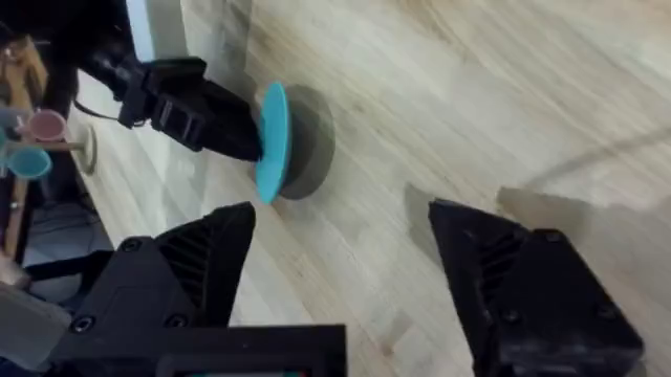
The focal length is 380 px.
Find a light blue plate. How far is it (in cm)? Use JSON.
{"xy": [276, 118], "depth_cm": 35.7}
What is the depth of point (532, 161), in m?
0.243
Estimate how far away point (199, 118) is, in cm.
35.2
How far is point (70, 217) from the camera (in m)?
2.590
